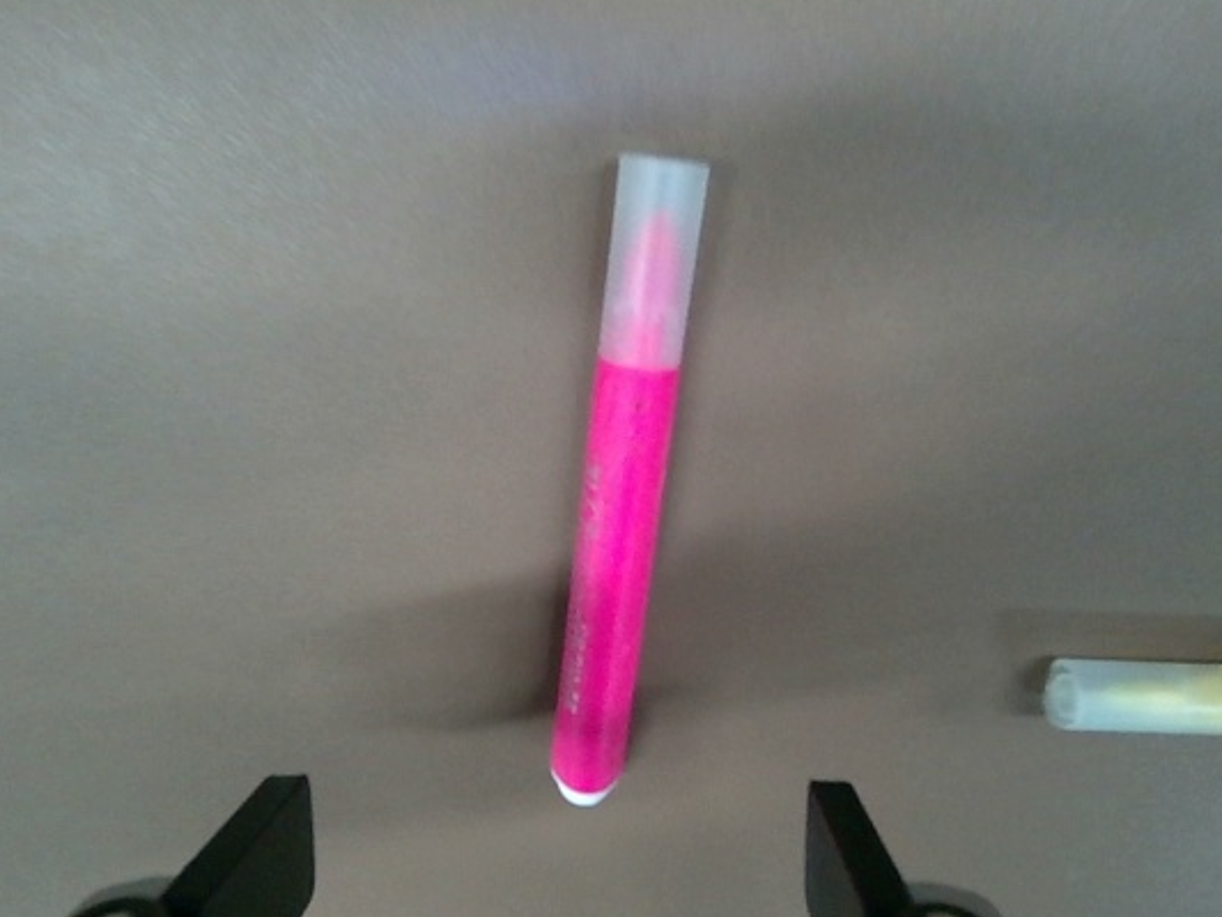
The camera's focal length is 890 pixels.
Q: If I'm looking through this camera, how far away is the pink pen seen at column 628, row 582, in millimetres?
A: 173 mm
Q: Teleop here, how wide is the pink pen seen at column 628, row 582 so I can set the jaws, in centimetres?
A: 1.6 cm
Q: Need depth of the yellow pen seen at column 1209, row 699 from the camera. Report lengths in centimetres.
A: 18.9 cm
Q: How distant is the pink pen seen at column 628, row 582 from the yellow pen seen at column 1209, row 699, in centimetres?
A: 12.9 cm
